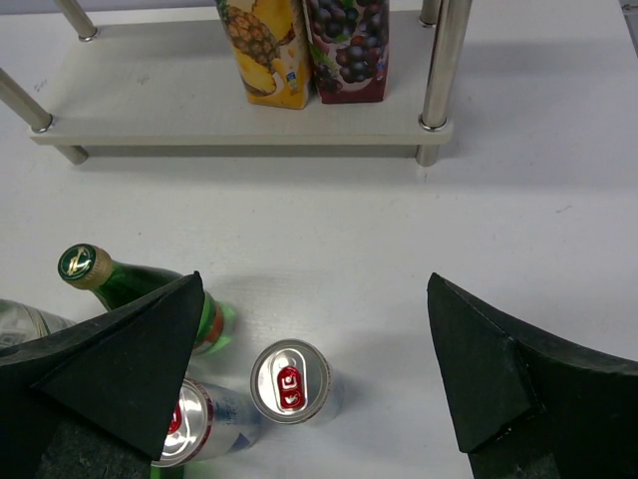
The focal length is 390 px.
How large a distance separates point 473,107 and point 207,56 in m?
0.34

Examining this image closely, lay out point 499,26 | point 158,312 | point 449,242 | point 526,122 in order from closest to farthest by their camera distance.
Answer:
point 158,312 < point 449,242 < point 526,122 < point 499,26

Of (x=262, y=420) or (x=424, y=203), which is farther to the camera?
(x=424, y=203)

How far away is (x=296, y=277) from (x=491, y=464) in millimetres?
340

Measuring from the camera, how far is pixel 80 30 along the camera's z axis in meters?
0.52

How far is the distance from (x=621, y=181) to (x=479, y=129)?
0.16m

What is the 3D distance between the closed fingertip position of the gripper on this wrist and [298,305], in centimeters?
26.4

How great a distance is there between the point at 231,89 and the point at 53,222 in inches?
11.05

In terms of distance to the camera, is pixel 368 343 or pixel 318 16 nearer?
pixel 318 16

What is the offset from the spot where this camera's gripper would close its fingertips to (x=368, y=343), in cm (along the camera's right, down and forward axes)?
(4.5, 8.5, 23.4)

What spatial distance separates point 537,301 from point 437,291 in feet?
0.99

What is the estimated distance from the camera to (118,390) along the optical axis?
0.09 m

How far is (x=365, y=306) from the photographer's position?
39.9 cm

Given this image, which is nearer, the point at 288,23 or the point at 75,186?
the point at 288,23

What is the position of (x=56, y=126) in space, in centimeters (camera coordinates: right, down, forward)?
(-32.6, -13.5, 46.7)

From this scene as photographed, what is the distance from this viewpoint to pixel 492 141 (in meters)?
0.47

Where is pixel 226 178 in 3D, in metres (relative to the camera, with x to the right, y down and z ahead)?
(-0.125, -0.074, 0.487)

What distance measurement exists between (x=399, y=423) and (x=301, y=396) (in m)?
0.15

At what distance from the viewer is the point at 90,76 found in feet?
1.64

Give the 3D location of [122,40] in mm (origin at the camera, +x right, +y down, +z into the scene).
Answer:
(-278, -267, 524)

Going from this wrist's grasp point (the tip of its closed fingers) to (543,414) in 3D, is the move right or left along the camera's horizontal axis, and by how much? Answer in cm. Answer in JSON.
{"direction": "right", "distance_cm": 4.2}

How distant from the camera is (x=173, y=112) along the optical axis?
456 millimetres

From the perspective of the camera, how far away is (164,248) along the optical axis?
0.45 meters

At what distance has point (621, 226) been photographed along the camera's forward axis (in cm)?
40.5

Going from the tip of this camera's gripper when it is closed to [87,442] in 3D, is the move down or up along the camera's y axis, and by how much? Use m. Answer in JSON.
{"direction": "down", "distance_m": 0.025}

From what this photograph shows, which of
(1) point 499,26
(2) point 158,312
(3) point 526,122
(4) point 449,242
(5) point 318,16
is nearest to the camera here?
(2) point 158,312

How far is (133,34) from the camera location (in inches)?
20.76
